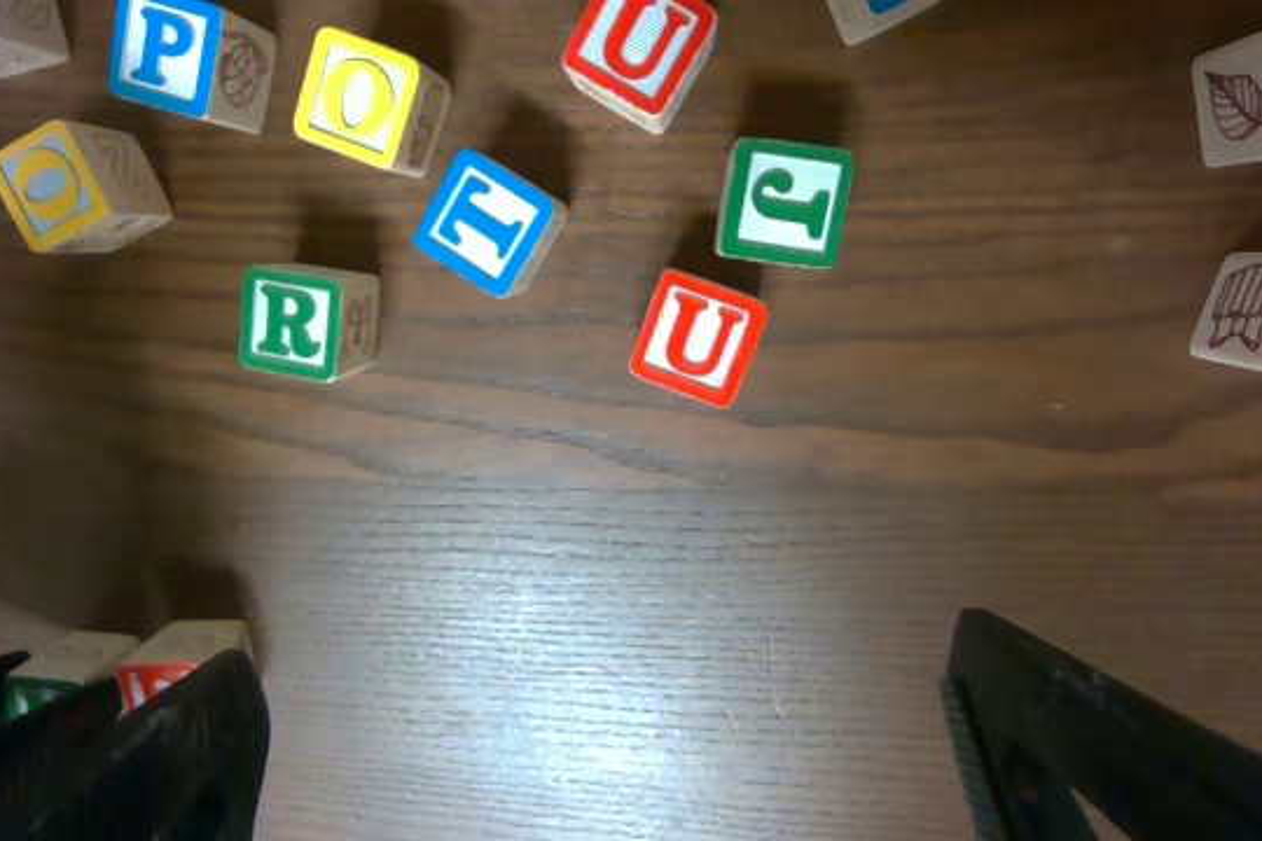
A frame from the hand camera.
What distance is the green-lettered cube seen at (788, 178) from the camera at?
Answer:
19.3 cm
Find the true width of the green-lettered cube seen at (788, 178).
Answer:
3.0 cm
